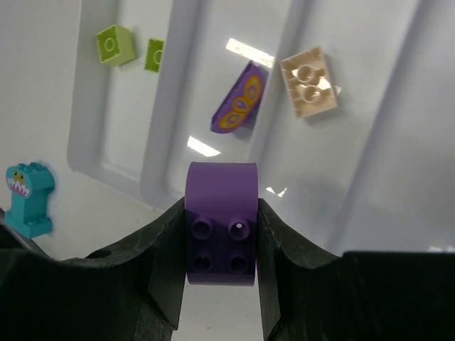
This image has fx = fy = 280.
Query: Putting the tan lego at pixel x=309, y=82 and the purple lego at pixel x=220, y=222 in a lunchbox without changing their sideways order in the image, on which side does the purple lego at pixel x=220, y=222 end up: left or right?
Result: left
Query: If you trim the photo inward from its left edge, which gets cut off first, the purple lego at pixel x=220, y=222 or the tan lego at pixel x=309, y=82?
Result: the purple lego
